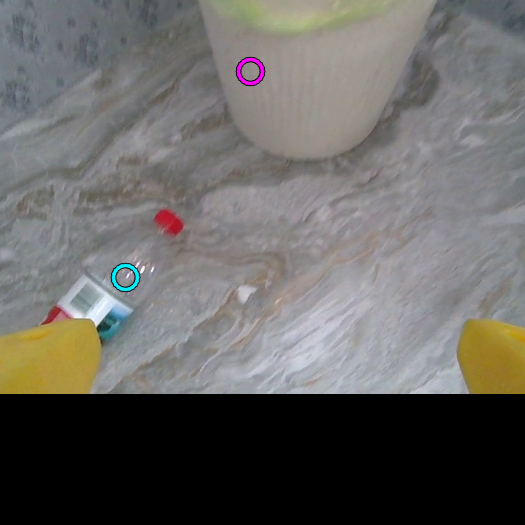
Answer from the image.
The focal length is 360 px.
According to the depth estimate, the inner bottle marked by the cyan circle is 41 centimetres from the camera.
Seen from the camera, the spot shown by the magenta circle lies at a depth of 35 centimetres.
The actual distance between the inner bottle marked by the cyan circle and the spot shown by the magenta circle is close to 26 centimetres.
